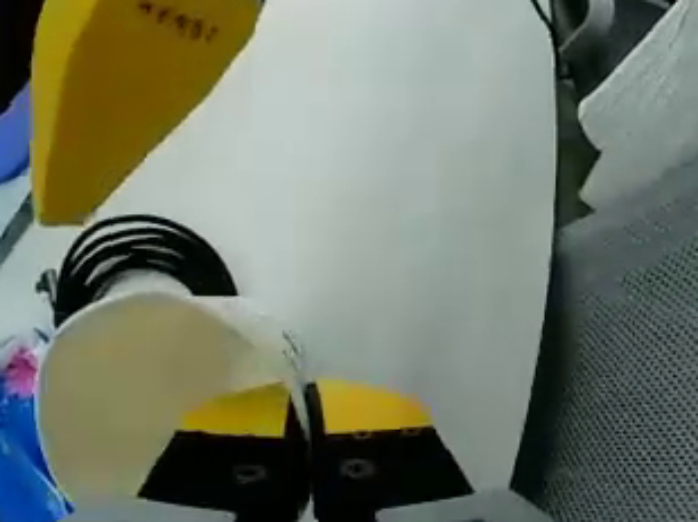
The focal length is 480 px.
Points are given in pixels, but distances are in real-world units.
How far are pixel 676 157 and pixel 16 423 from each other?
15.02 inches

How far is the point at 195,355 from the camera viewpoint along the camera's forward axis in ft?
0.312

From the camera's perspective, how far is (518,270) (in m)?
0.279

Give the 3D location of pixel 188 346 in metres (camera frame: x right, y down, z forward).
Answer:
(-0.033, 0.019, 0.095)

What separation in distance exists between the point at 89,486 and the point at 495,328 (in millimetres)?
225

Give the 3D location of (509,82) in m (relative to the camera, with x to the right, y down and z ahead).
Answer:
(0.128, -0.133, 0.337)

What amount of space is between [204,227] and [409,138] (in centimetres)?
14.7

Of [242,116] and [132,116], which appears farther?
[242,116]

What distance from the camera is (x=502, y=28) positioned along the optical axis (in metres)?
0.364

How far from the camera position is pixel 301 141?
309 mm

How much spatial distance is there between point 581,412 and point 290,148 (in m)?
0.247

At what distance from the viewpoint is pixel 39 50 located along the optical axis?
0.177ft

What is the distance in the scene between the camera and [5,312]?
25.0 centimetres

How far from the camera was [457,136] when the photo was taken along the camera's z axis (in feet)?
1.035

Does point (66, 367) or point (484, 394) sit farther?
point (484, 394)

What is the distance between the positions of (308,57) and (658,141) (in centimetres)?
25.6

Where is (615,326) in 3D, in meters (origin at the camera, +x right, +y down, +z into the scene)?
(0.151, 0.043, 0.240)

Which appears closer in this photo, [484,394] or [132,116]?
[132,116]

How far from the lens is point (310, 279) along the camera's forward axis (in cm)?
27.3

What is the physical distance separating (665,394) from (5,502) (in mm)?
361

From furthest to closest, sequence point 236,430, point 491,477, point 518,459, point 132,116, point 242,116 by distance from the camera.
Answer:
point 242,116
point 518,459
point 491,477
point 236,430
point 132,116

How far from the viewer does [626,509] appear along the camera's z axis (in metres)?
0.190

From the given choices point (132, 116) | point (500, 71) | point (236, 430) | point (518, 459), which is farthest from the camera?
point (500, 71)
